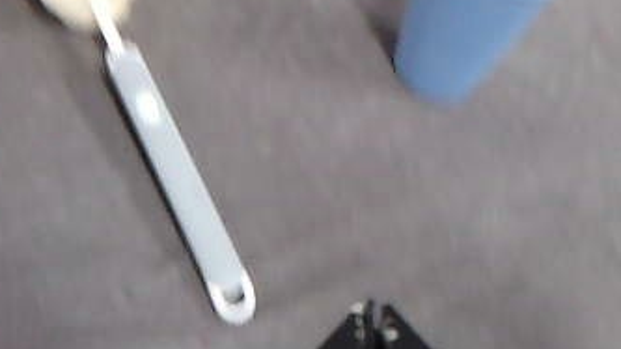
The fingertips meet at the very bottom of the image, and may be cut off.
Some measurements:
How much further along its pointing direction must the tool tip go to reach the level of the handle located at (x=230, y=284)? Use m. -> about 0.236 metres
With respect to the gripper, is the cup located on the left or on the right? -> right
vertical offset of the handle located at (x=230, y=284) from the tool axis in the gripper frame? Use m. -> 0.120 metres down
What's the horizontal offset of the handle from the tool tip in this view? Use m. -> 0.067 metres to the left
